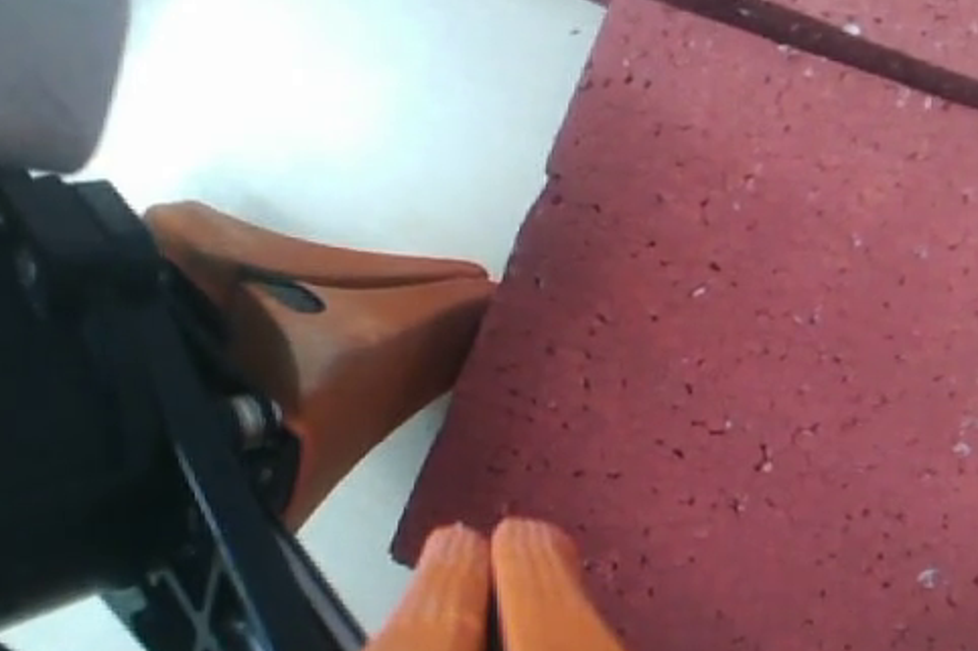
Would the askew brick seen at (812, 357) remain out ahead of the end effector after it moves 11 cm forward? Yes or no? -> No
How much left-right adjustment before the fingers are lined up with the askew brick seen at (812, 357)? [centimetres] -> right by 5.9
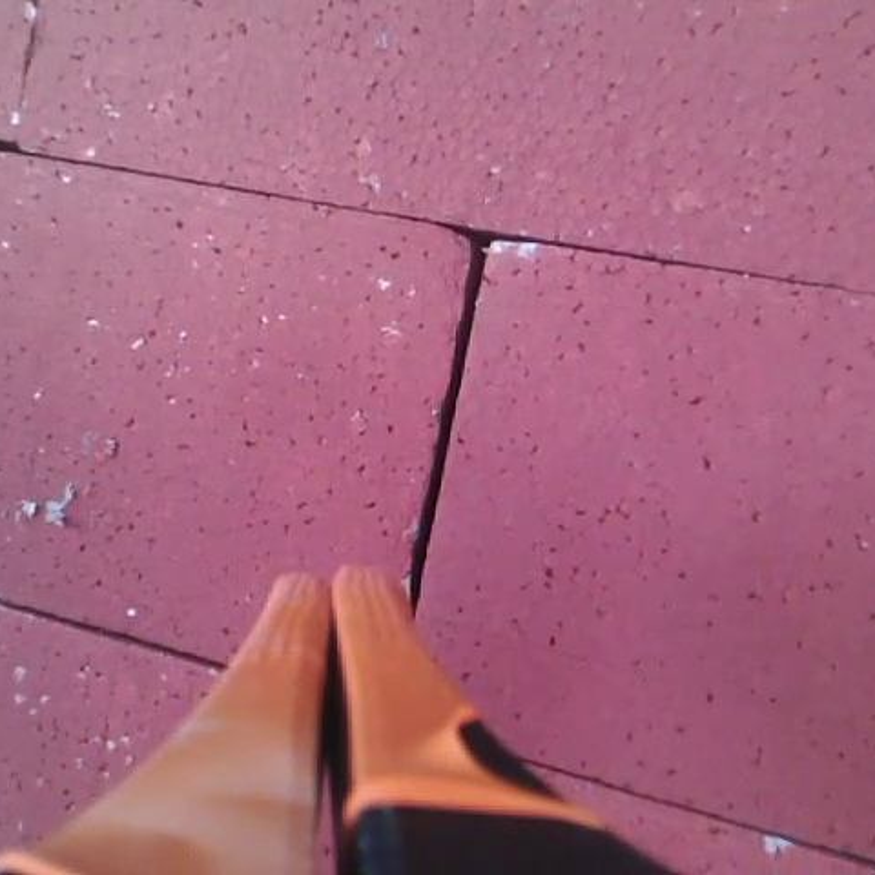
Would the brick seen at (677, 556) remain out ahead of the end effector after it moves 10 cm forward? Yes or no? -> No
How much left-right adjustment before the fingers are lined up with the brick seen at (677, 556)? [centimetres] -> right by 7.8
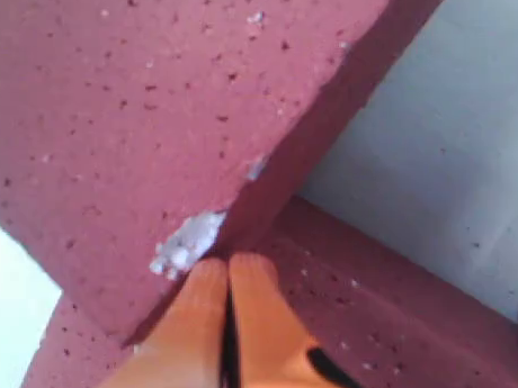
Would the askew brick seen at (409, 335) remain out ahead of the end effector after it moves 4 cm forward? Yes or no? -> No
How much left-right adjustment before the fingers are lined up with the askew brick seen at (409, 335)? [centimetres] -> right by 4.8
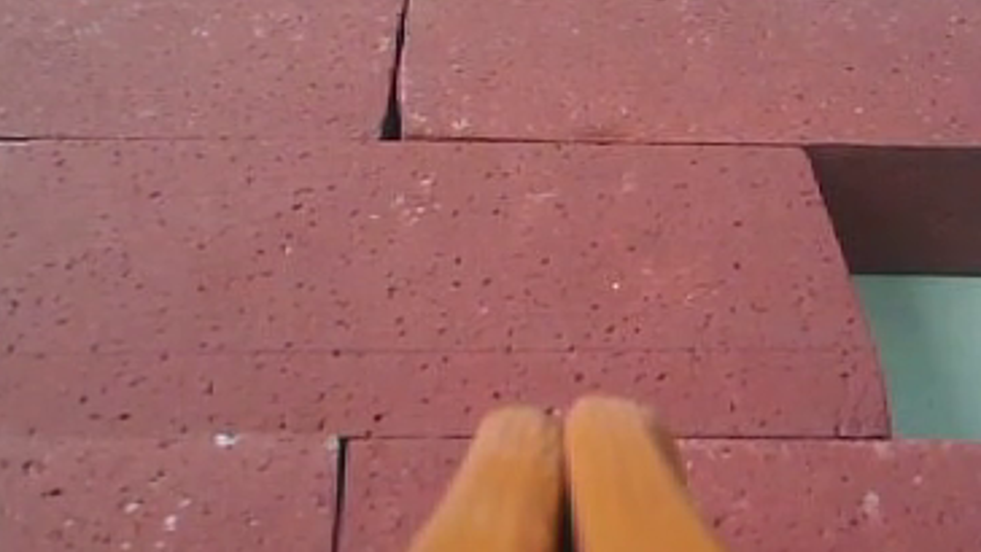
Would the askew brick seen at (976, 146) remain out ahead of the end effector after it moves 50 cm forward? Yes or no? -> No
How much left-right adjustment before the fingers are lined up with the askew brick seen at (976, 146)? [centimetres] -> right by 12.6
